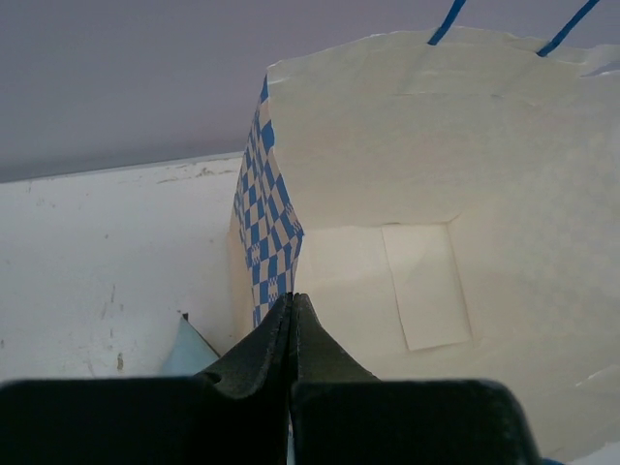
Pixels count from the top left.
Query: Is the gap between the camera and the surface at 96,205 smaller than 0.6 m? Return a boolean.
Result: True
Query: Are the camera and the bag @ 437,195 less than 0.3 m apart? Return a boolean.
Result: False
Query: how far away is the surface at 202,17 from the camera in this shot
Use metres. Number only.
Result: 0.279
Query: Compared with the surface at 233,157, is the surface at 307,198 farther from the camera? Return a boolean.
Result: False
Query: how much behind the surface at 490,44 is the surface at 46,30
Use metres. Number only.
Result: 0.042
